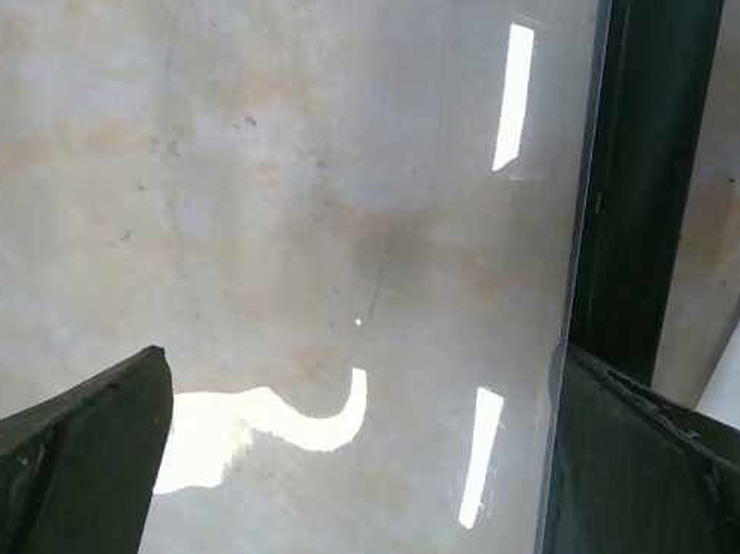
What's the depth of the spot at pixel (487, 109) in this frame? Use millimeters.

143 mm

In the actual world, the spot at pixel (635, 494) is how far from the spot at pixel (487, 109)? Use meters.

0.084 m

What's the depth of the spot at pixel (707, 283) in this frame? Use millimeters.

139 mm

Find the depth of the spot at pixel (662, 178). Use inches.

5.2 in

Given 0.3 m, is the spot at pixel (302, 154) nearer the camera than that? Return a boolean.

true

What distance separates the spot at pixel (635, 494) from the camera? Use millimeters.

100 mm

